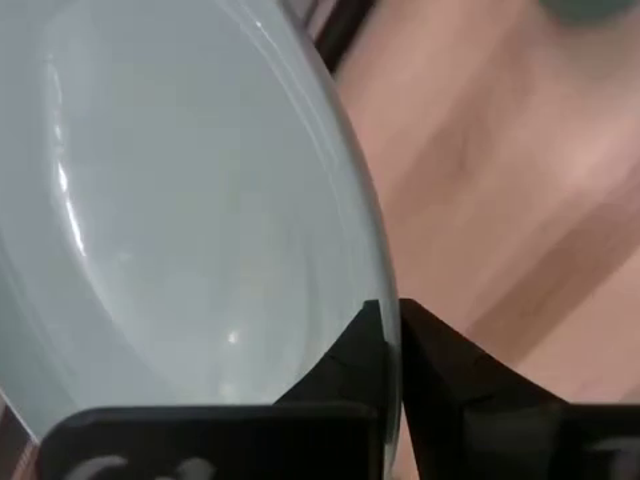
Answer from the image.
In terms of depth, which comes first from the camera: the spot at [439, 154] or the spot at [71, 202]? the spot at [71, 202]
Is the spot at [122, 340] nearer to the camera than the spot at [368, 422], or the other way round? the spot at [368, 422]
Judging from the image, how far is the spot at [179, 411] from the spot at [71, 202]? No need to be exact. 0.18 meters
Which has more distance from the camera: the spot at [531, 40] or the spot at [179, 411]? the spot at [531, 40]
